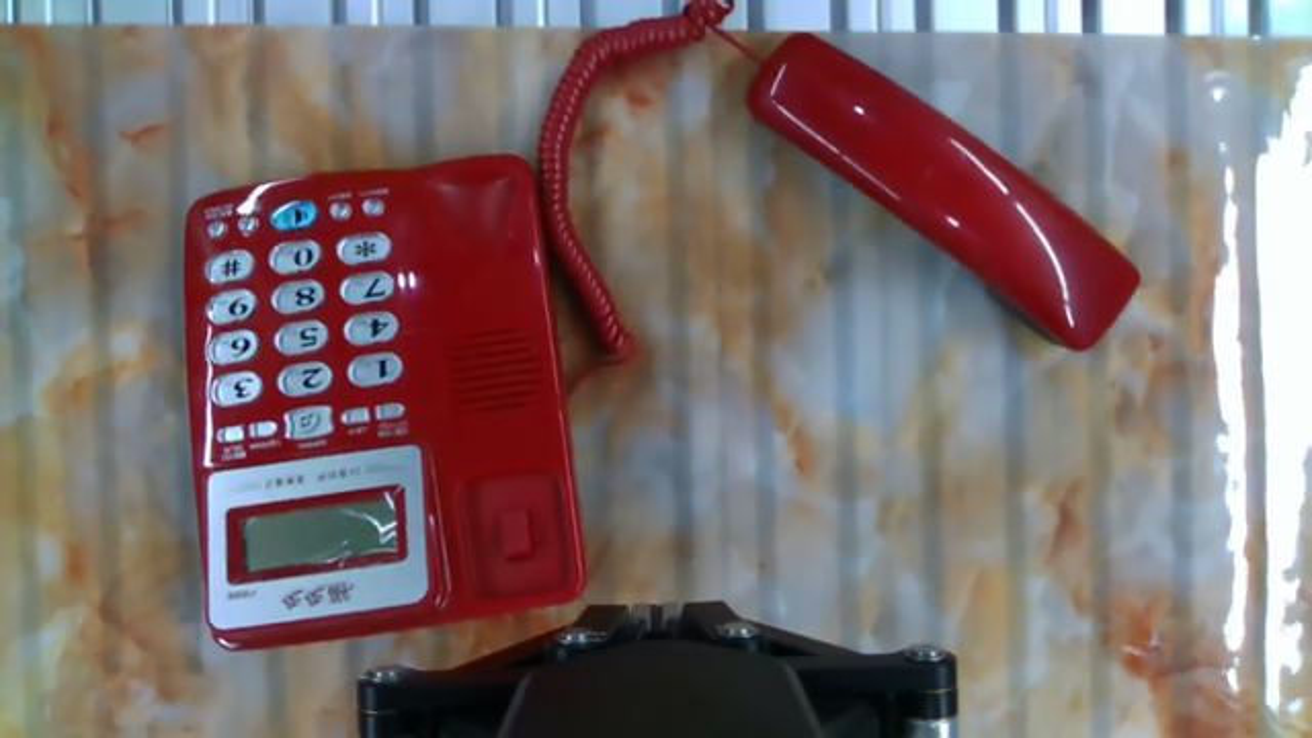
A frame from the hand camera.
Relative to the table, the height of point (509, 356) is 0.04 meters.
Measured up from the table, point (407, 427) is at 0.05 meters.
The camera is 0.45 meters above the table.
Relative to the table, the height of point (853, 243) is 0.00 meters.
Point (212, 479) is 0.05 meters above the table.
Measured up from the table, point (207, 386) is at 0.04 meters.
